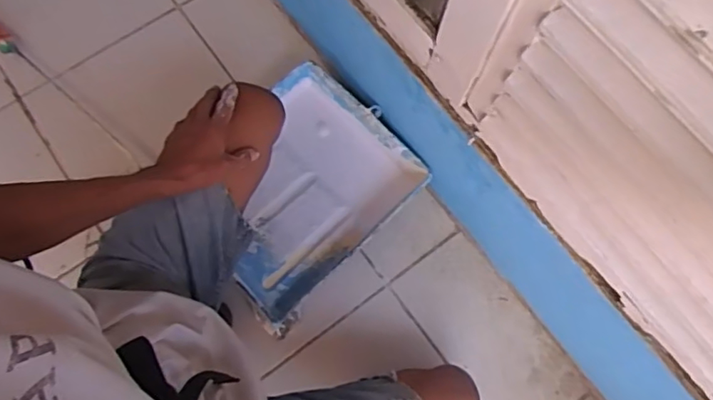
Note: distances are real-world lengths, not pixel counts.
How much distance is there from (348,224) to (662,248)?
0.48m

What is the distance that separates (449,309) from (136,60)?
71.8 cm

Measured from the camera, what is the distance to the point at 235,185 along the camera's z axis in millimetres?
710

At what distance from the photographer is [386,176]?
928 millimetres

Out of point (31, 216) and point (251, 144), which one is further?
point (251, 144)

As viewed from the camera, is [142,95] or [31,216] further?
[142,95]

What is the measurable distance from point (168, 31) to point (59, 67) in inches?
7.97

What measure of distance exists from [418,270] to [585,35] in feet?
1.76

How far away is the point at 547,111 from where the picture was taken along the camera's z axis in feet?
1.81

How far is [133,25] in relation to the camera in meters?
1.06

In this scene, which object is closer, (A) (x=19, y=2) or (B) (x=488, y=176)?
(B) (x=488, y=176)

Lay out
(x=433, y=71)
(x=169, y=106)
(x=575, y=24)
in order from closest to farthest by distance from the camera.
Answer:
1. (x=575, y=24)
2. (x=433, y=71)
3. (x=169, y=106)

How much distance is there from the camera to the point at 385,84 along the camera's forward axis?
997 mm

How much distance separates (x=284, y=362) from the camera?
86.1 cm

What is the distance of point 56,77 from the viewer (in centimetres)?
100.1

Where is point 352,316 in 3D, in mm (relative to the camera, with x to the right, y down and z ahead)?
(-6, 186, 893)

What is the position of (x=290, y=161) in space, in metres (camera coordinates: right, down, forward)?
(-0.112, -0.065, 0.949)

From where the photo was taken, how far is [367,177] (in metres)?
0.93

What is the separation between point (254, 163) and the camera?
2.396 ft

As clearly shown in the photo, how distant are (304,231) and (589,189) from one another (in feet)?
1.54

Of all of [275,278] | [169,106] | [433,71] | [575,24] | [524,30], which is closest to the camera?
[575,24]

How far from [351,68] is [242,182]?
41.0 cm

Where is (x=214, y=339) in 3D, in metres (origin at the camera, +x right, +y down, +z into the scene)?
(-0.148, 0.146, 0.585)
